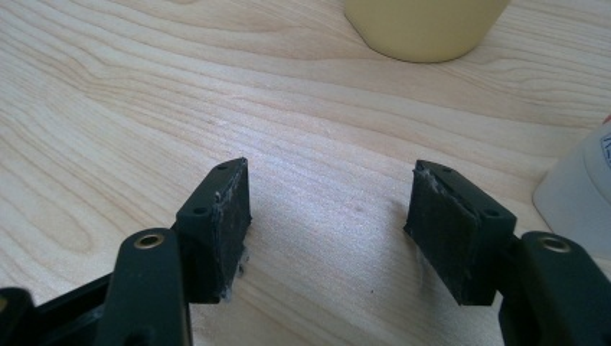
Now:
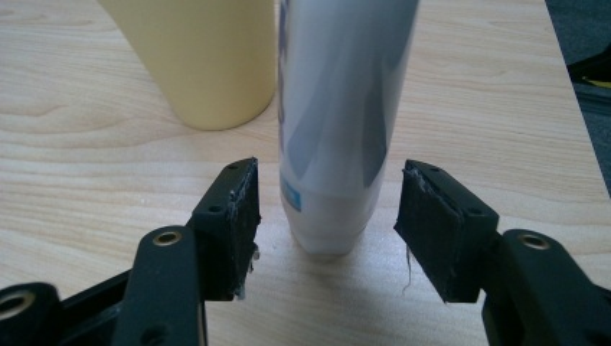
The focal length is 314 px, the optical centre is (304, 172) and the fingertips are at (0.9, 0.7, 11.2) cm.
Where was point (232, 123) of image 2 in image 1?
[432, 57]
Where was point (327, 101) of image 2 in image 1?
out of view
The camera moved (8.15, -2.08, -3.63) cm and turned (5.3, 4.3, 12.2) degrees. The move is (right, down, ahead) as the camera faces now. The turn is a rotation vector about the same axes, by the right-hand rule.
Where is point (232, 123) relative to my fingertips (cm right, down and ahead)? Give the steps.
In image 1: (432, 57)
Lens distortion: small
Without the rotation = (432, 57) rotated by (-5.3, -4.3, -12.2) degrees = (379, 71)
Shift in x = 379 - 232 = 147 px
Pixels from centre = 379 - 304 = 75 px
Depth = (focal length · move right - pixels from centre · move ahead) / shift = (314 · 8.15 - 75 · (-3.63)) / 147 = (2559.1 - (-272.25)) / 147 = 2831.35 / 147 = 19.3 cm
Right of the camera = (x - centre x) · depth / focal length = (232 - 304) · 19.3 / 314 = -4.4 cm
Down from the camera = (y - centre y) · depth / focal length = (123 - 172) · 19.3 / 314 = -3.0 cm
Offset = (right, down, depth) - fingertips = (-4.4, -3.0, 19.3) - (0.9, 0.7, 11.2) = (-5.3, -3.7, 8.1) cm
Would the fingertips close on that exact spot? no
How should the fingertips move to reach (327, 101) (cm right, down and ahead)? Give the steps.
In image 1: out of view, so can't triangulate
Depth by eye ≈ 8.3 cm
Right of the camera = (x - centre x) · depth / focal length = (327 - 304) · 8.3 / 314 = 0.6 cm
Down from the camera = (y - centre y) · depth / focal length = (101 - 172) · 8.3 / 314 = -1.9 cm
Offset = (right, down, depth) - fingertips = (0.6, -1.9, 8.3) - (0.9, 0.7, 11.2) = (-0.3, -2.6, -2.9) cm
Would the fingertips close on that exact spot? no
